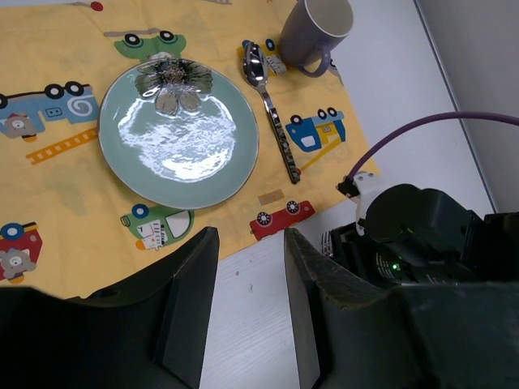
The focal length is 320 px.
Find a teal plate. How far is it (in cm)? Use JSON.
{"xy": [186, 160], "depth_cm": 40.3}
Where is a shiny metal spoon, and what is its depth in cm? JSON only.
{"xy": [255, 60], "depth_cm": 45.5}
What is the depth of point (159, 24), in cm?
42.6
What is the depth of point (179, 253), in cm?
10.8
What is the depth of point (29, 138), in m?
0.343
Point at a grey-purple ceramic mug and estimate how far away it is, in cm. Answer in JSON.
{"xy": [319, 32], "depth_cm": 41.3}
